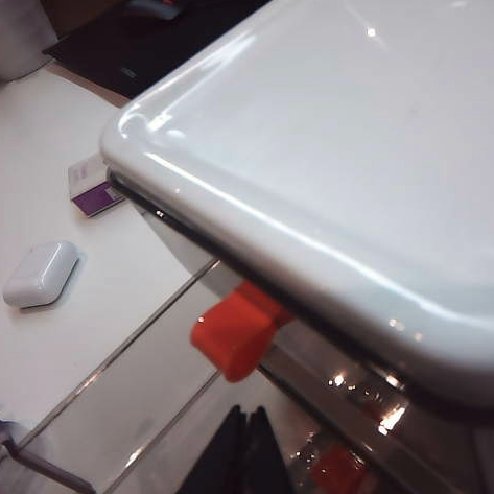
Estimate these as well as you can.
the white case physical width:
0.057m
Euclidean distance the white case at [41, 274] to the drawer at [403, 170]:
0.330m
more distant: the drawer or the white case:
the white case
